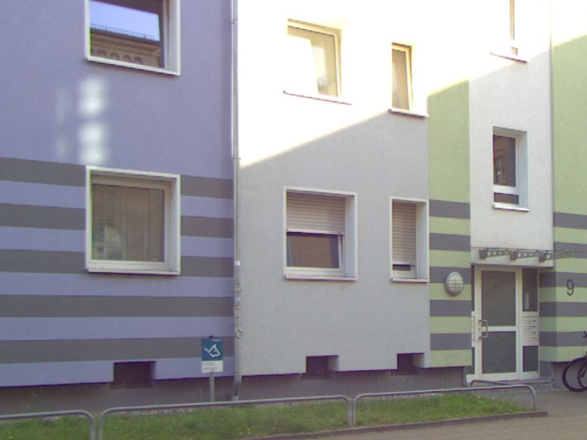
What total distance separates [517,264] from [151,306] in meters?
7.35

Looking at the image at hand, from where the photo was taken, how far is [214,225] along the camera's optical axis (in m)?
10.3

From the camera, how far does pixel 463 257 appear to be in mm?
12261

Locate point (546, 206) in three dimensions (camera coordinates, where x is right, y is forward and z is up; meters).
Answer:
(4.93, 13.34, 0.25)

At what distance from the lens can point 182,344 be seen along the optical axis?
991 centimetres

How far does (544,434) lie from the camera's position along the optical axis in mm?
8137

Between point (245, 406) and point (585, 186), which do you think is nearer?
point (245, 406)

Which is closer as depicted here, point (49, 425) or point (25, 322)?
point (49, 425)

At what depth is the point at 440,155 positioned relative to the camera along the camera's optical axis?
12.2 meters

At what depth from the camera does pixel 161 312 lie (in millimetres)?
9831

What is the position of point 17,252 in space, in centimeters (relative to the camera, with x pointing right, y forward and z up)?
(-351, 918, -43)

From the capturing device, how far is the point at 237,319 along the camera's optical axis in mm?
10323

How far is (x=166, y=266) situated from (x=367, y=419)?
3642 millimetres

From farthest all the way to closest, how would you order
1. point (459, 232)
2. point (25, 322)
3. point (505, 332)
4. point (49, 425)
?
point (505, 332)
point (459, 232)
point (25, 322)
point (49, 425)

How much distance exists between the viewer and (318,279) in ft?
36.0

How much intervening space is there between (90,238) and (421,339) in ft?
18.2

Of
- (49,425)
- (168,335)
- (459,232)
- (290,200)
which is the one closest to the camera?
(49,425)

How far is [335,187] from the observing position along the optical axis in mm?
11292

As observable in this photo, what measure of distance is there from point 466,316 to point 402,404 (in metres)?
3.14

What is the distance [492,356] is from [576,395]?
1.80m

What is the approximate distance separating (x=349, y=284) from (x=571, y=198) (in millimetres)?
5373

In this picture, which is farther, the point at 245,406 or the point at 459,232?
the point at 459,232

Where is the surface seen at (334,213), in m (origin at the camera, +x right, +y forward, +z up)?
(0.69, 11.55, 0.09)
